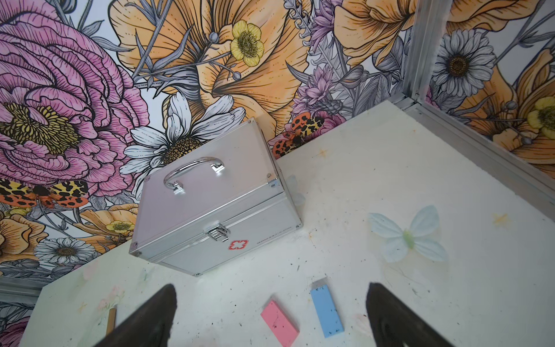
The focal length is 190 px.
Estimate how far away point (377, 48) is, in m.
0.411
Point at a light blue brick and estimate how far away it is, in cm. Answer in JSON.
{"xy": [327, 310], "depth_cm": 29.2}
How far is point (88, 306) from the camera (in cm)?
48.6
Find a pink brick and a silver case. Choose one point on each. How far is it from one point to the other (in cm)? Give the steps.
Pink brick: at (279, 323), depth: about 30.5 cm
Silver case: at (216, 204), depth: about 28.3 cm
Offset in the image plane: about 19.9 cm
Depth offset = 30.5 - 28.3 = 2.2 cm
Total distance = sqrt(offset in the image plane^2 + depth offset^2) = sqrt(19.9^2 + 2.2^2) = 20.0 cm
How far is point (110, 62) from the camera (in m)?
0.300
